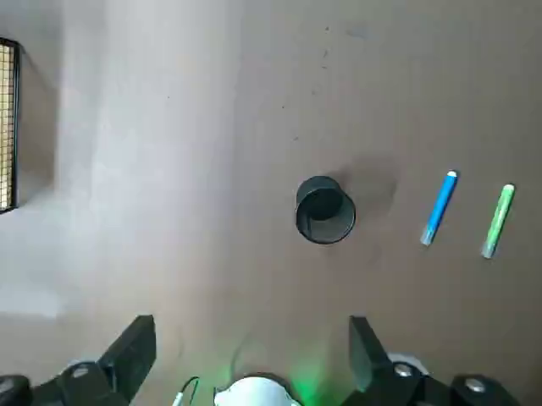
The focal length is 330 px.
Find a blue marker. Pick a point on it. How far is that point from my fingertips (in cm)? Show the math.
Where the fingertips would meet: pixel (254, 319), depth ≈ 15.6 cm
Blue marker: pixel (450, 179), depth ≈ 55.3 cm
Forward = object depth - fingertip depth = 55.3 - 15.6 = 39.7 cm
Right of the fingertips ≈ 31.2 cm
Down from the fingertips ≈ -9.7 cm
Distance = sqrt(forward^2 + right^2 + down^2) = sqrt(39.7^2 + 31.2^2 + (-9.7)^2) = 51.4 cm
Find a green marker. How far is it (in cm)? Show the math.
Pixel: (506, 194)
Edges: (486, 257), (510, 184)
Apparent size = sqrt((510 - 486)^2 + (257 - 184)^2) = 77 px
Real size ≈ 13.6 cm
Distance = focal length * real size / apparent size = 330 * 13.6 / 77 = 58.3 cm
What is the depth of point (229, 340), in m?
0.677
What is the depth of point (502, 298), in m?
0.609
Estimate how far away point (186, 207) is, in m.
0.601
